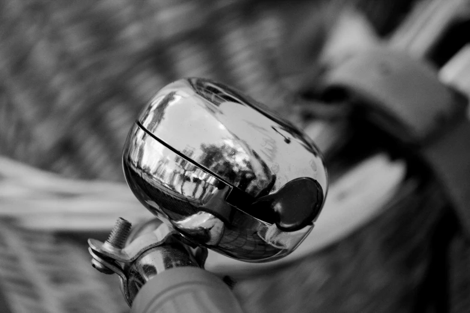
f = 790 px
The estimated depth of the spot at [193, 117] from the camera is 231 mm.
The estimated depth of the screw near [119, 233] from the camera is 246 mm.
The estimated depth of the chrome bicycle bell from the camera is 227 mm.
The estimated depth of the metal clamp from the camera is 240 mm.
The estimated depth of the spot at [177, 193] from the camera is 232 mm.
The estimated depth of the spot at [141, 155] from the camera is 236 mm.
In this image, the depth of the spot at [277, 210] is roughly 233 mm.
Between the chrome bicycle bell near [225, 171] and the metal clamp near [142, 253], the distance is 38 mm.
